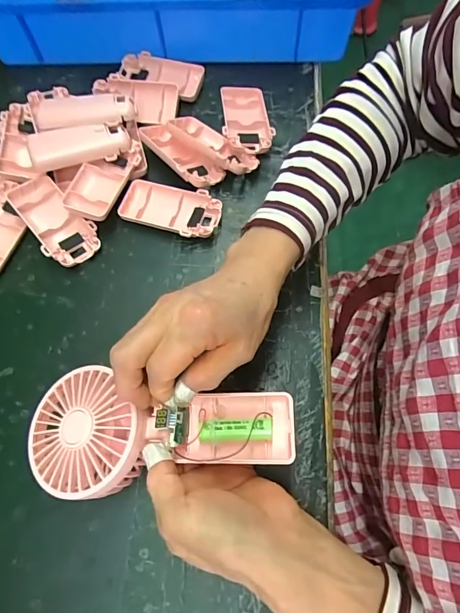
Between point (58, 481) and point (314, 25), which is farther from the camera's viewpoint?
point (314, 25)

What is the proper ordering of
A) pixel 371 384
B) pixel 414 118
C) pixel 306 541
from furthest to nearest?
1. pixel 371 384
2. pixel 414 118
3. pixel 306 541

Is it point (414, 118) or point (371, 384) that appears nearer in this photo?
point (414, 118)

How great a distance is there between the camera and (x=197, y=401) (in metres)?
0.27

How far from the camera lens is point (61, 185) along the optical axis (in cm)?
40.2

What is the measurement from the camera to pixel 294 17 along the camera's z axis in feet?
1.36

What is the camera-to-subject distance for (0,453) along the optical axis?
30.8 cm

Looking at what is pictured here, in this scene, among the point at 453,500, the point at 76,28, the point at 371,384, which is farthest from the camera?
the point at 76,28

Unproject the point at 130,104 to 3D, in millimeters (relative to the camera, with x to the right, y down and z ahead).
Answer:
(-99, -200, 400)

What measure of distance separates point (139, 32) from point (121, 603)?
1.762 feet

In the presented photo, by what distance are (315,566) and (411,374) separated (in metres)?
0.12

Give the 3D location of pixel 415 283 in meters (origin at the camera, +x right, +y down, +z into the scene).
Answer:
(0.116, -0.014, 0.251)

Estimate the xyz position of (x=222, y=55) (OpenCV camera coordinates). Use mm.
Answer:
(-9, -288, 467)

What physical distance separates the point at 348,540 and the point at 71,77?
0.58 metres

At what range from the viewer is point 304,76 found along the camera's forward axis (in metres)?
0.47

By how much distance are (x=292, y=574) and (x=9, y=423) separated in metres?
0.25

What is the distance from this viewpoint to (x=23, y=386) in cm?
33.0

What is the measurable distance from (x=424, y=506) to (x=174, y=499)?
5.30 inches

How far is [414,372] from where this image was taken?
0.718 feet

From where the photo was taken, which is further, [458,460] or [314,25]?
[314,25]

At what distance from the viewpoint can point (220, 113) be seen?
1.470ft

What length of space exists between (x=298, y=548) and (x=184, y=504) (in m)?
0.07

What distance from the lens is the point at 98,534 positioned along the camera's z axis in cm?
28.4
